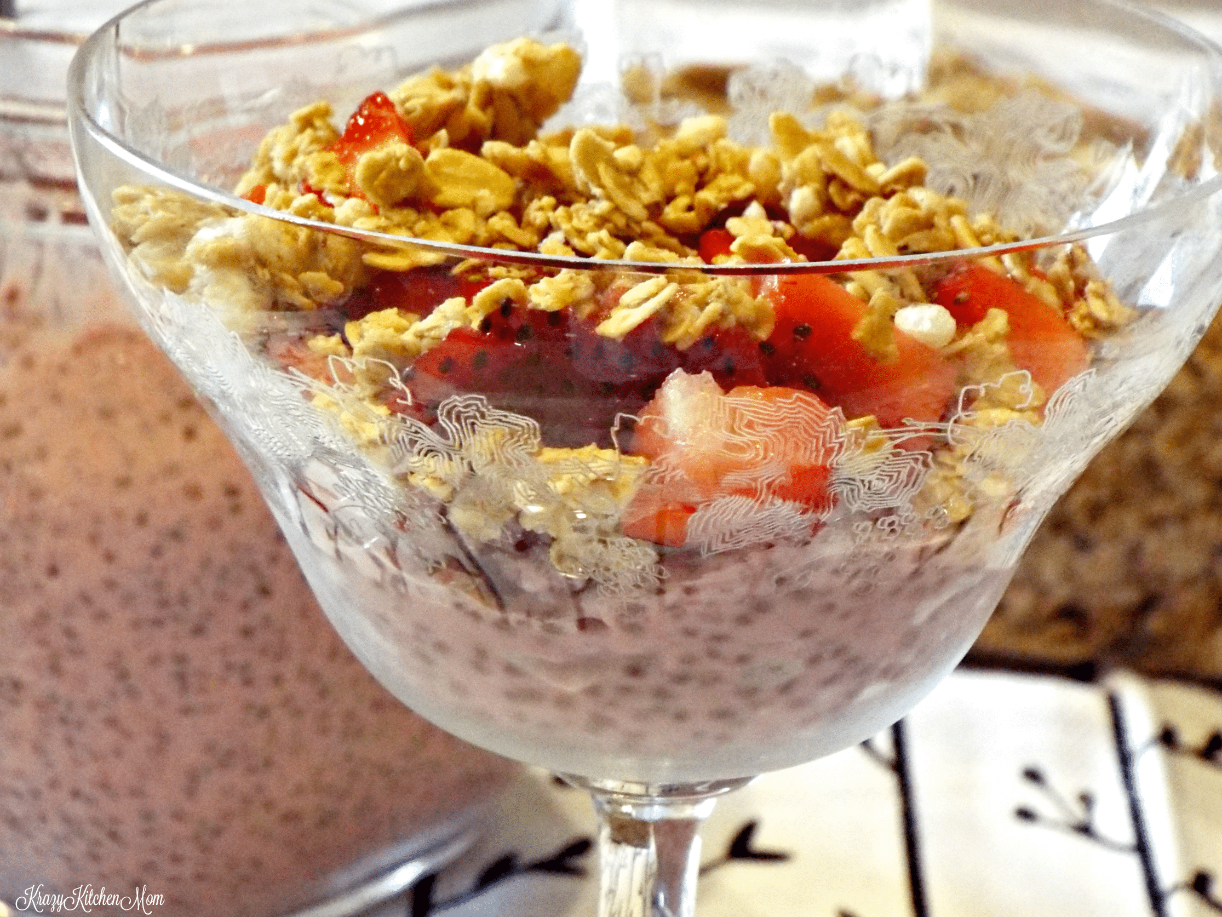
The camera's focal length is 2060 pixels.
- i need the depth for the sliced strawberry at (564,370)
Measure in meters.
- 0.166 m
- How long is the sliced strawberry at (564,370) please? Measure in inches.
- 1.3 in
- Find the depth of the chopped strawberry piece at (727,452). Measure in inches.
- 6.6 in
